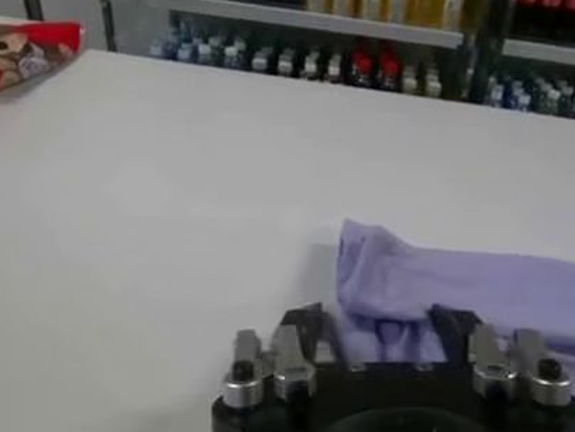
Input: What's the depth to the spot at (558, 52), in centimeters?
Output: Around 116.7cm
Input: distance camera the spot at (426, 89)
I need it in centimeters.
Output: Around 131.4cm
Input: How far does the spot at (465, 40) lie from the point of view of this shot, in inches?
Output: Around 45.9in
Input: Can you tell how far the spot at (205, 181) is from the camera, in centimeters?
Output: Around 35.6cm
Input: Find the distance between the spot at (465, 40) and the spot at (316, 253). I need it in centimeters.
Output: Around 109.7cm
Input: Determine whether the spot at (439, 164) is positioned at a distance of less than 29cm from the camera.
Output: No
